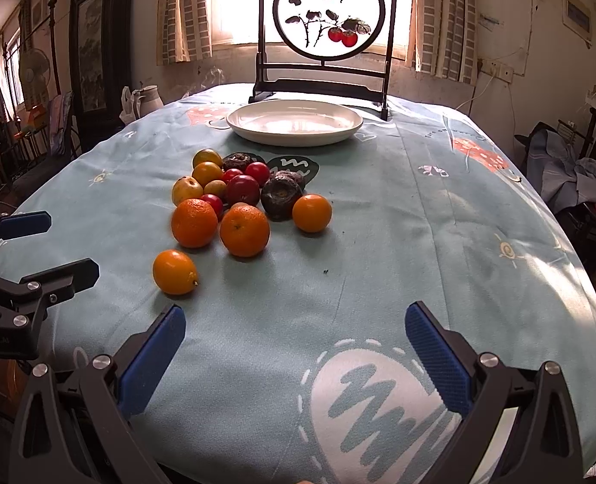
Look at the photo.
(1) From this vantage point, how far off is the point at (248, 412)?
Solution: 12.8 cm
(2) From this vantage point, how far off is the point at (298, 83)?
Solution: 62.4 cm
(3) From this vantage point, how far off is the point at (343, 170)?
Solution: 35.4 cm
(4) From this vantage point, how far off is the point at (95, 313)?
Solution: 16.5 cm
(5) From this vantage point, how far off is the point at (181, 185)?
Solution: 26.8 cm
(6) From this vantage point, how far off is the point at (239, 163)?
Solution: 33.5 cm
